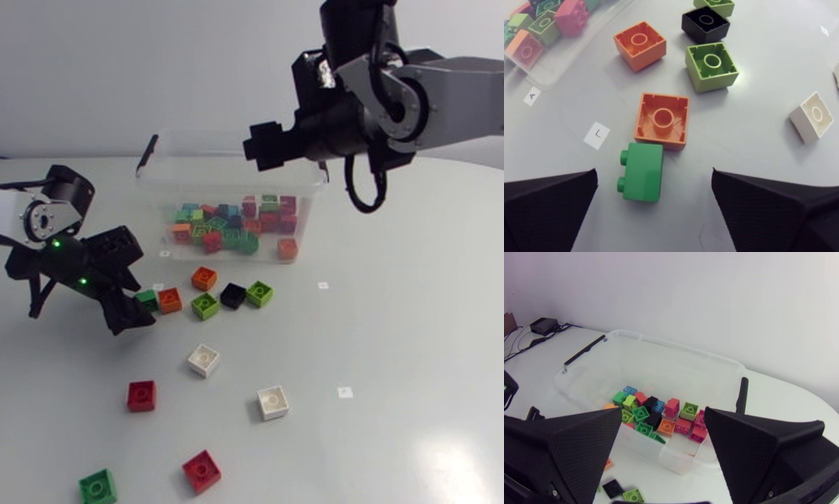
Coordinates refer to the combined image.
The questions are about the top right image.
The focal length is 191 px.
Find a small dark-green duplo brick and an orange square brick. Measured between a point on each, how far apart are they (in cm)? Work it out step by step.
Small dark-green duplo brick: at (643, 173), depth ≈ 9.9 cm
Orange square brick: at (664, 121), depth ≈ 12.8 cm
Gap in the image plane ≈ 3.1 cm
Depth gap = 12.8 - 9.9 = 2.9 cm
Distance = √(gap in the image plane² + depth gap²) = √(3.1² + 2.9²) = 4.2 cm
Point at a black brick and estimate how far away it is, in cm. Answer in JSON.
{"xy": [705, 23], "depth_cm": 14.5}
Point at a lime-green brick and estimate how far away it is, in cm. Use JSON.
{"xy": [712, 65], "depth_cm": 14.0}
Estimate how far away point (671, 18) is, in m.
0.177
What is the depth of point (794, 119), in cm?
12.7
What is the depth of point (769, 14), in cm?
18.0
